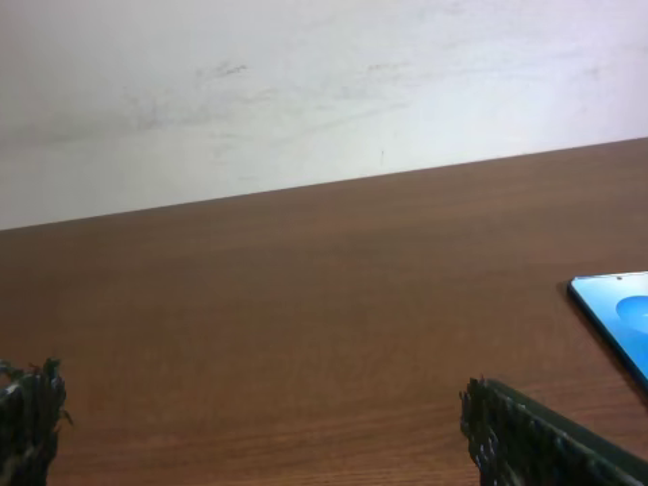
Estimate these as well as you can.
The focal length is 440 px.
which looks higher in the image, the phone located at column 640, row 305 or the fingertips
The phone located at column 640, row 305
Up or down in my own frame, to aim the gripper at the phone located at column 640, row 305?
down
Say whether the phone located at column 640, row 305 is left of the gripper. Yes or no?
No
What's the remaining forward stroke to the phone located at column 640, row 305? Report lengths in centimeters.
19.8
